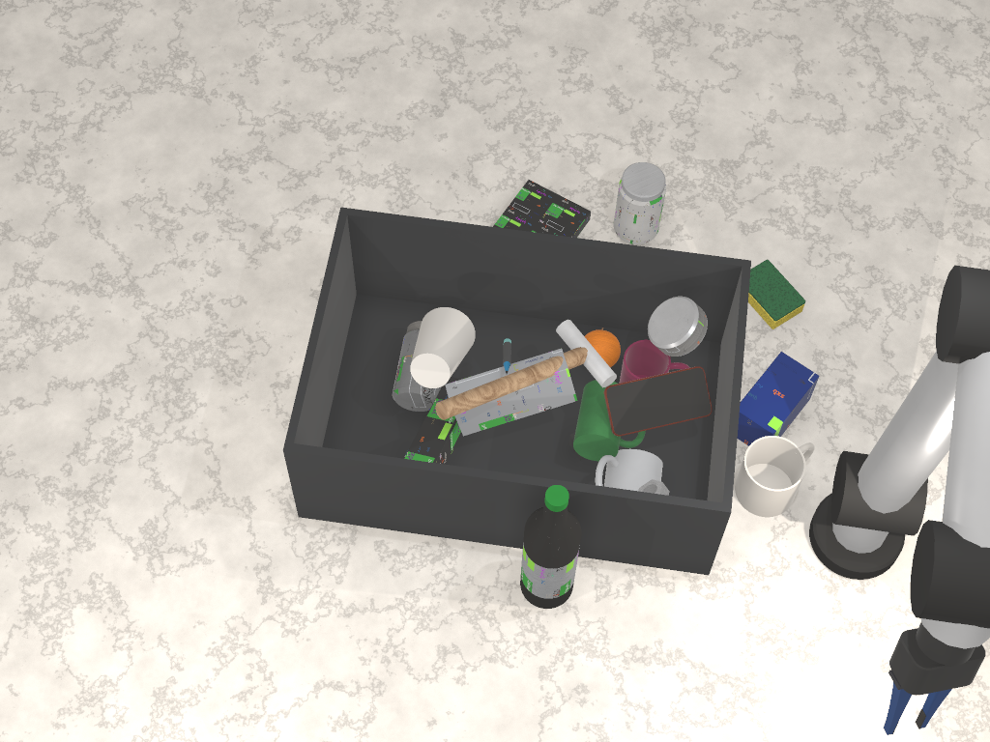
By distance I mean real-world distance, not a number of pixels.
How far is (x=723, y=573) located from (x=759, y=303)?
0.448m

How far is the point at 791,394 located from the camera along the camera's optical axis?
2.319 metres

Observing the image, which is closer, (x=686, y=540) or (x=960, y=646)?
(x=960, y=646)

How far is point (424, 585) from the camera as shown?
88.36 inches

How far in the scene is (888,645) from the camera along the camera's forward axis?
7.254 feet

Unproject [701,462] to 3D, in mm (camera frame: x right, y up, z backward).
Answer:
(307, -136, -2343)

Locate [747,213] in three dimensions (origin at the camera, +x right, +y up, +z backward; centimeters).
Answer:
(41.3, 25.8, -256.9)

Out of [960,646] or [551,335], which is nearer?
[960,646]

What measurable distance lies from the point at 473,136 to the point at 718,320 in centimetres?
55.0

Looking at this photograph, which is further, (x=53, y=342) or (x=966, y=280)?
(x=53, y=342)

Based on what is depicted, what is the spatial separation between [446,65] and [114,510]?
3.162 ft

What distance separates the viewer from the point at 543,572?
211.4 centimetres

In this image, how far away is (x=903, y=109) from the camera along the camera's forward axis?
2678 millimetres

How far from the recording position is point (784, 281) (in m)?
2.468

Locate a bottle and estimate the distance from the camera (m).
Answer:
[550, 551], 2.060 m

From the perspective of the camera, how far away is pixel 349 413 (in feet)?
7.792

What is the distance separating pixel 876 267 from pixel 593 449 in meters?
0.605

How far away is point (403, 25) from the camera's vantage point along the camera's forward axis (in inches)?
108.39
